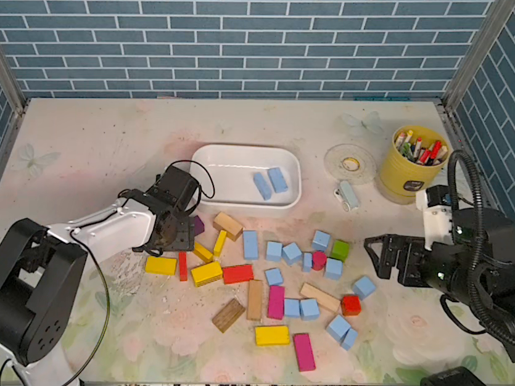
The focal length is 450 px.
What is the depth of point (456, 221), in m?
0.555
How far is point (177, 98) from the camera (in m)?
1.269
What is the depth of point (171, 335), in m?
0.850
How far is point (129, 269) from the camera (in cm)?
93.1
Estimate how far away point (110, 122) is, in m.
1.192
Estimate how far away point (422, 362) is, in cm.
82.4
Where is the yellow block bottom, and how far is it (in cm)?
(265, 335), 84.2 cm
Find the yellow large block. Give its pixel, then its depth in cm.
(203, 274), 89.6 cm
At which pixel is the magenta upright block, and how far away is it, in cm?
(276, 295), 89.0 cm
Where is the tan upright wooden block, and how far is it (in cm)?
(255, 296), 88.9 cm
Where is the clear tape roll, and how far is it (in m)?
(350, 163), 1.110 m
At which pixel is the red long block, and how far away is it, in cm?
(232, 274), 91.6 cm
